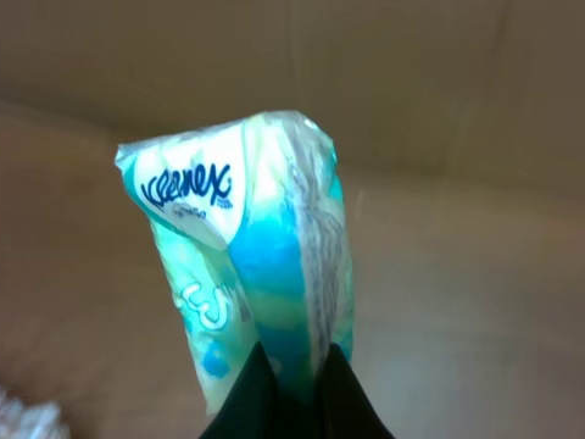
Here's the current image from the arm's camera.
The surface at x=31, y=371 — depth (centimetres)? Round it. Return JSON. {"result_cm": 37}
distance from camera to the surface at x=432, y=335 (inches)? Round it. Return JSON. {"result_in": 14}
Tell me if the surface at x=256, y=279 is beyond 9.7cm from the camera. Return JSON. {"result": false}
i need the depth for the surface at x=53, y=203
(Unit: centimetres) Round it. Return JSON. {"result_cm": 45}
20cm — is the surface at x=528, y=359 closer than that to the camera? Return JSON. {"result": false}
